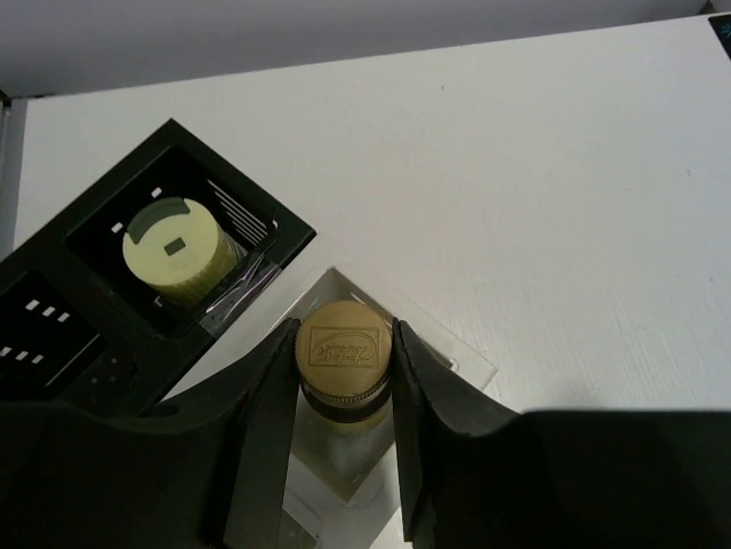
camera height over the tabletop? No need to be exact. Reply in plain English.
The camera is 33 cm above the tabletop.
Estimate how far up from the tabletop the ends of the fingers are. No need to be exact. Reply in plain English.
The tool tip's height over the tabletop is 18 cm.
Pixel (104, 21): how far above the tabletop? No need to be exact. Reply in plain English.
Pixel (104, 21) is 4 cm above the tabletop.
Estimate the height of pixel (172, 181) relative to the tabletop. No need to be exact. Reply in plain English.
Pixel (172, 181) is 11 cm above the tabletop.
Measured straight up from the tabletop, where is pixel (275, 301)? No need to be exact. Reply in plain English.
Measured up from the tabletop, pixel (275, 301) is at 13 cm.
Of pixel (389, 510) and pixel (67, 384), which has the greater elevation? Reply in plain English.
The one that's higher is pixel (389, 510).
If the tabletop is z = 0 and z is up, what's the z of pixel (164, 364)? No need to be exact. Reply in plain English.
Pixel (164, 364) is 13 cm above the tabletop.
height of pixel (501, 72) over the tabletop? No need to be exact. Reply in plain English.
Pixel (501, 72) is 0 cm above the tabletop.
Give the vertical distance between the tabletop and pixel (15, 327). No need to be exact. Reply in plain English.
Pixel (15, 327) is 11 cm above the tabletop.
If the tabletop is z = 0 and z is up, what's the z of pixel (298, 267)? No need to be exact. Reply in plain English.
Relative to the tabletop, the height of pixel (298, 267) is 13 cm.
